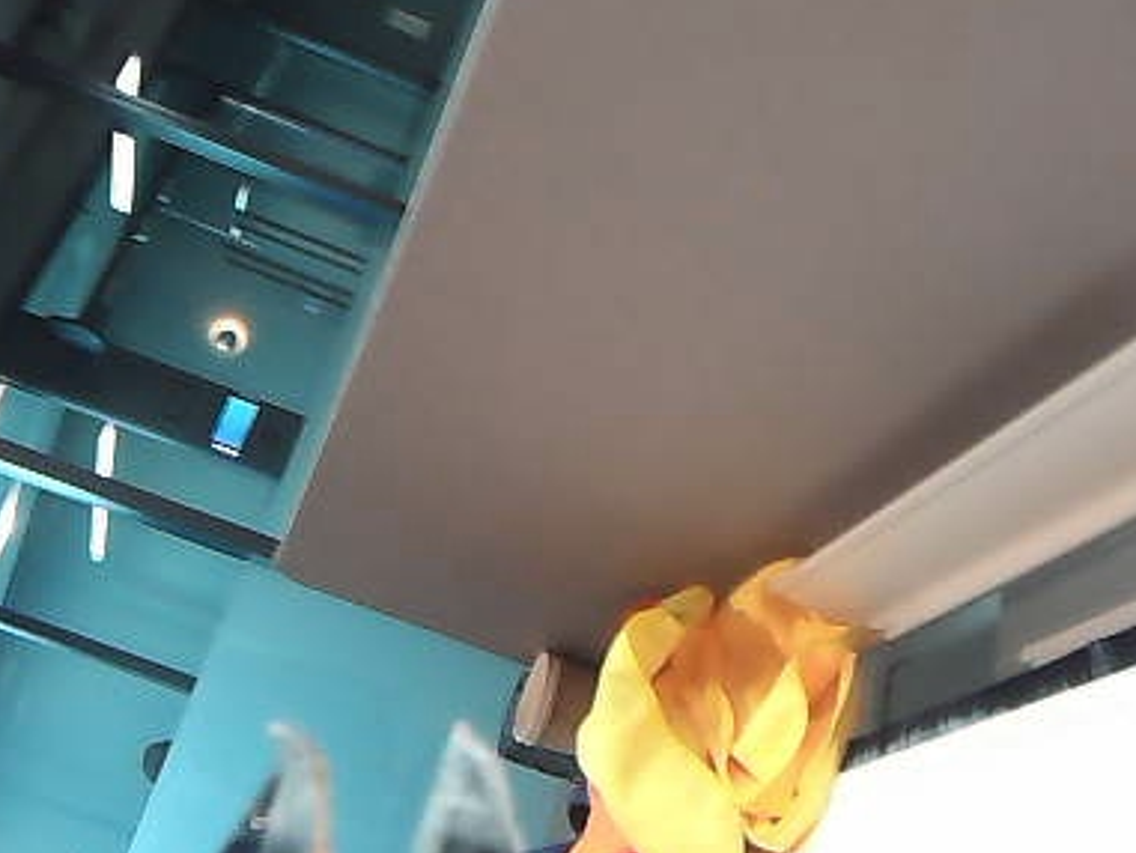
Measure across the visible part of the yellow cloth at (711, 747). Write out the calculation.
True span ≈ 14.4 cm
Endpoints: (594, 707), (831, 789)
Span in pixels = √((831 − 594)² + (789 − 707)²) = 251 px
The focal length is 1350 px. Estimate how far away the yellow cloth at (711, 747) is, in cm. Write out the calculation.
Distance from the camera = focal length × true span / span in pixels = 1350 × 14.4 / 251 = 77.5 cm
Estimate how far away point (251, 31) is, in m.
5.56
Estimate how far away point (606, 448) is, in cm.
81.4
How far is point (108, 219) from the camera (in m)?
5.87
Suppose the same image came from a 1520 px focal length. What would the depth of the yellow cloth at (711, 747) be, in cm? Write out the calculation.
Distance from the camera = focal length × true span / span in pixels = 1520 × 14.4 / 251 = 87.2 cm
